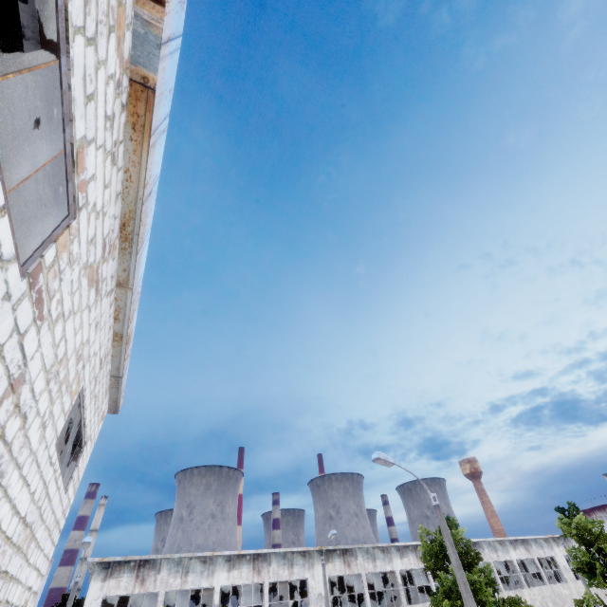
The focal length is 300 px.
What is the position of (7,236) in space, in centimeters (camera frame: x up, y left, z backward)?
(48, 211, -216)

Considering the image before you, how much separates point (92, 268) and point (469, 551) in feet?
68.2

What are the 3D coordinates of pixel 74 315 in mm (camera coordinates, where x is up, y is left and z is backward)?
(-156, 3017, -3998)

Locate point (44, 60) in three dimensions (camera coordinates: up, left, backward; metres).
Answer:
(1.82, 1.94, -2.28)

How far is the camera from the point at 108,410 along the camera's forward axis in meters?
9.17

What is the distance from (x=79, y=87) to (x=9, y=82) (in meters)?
2.73

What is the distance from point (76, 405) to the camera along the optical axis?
18.9ft

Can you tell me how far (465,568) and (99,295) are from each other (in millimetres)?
20814

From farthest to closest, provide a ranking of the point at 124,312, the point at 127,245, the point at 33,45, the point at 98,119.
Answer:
the point at 124,312 → the point at 127,245 → the point at 98,119 → the point at 33,45

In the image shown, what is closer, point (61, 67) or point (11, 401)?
point (61, 67)

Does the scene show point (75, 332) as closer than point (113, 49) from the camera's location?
No

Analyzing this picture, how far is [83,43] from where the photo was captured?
8.14ft

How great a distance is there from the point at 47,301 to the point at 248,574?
3182cm

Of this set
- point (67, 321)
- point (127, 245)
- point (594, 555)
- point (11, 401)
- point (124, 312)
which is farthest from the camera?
point (594, 555)

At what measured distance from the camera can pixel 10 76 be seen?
158 inches

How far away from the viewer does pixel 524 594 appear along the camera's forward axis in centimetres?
3450

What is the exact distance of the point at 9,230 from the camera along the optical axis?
2.17 metres

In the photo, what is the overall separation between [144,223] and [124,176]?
999 mm

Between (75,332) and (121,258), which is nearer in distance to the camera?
(75,332)

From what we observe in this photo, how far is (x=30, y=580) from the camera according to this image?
17.9ft

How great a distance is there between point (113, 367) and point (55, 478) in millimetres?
2870

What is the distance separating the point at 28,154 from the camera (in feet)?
15.1

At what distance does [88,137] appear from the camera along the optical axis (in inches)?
119
